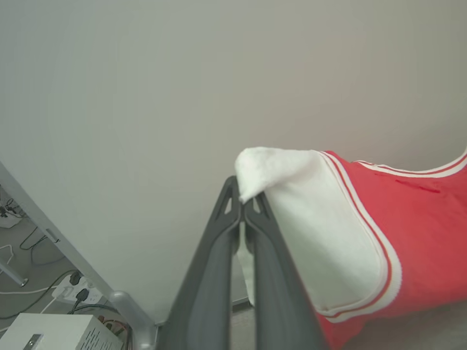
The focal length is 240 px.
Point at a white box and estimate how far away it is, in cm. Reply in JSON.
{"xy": [62, 332], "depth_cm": 53.9}
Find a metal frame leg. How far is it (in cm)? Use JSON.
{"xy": [8, 176], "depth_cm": 35.0}
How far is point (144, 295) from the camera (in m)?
0.52
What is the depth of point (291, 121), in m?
0.37
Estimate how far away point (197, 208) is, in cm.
42.2
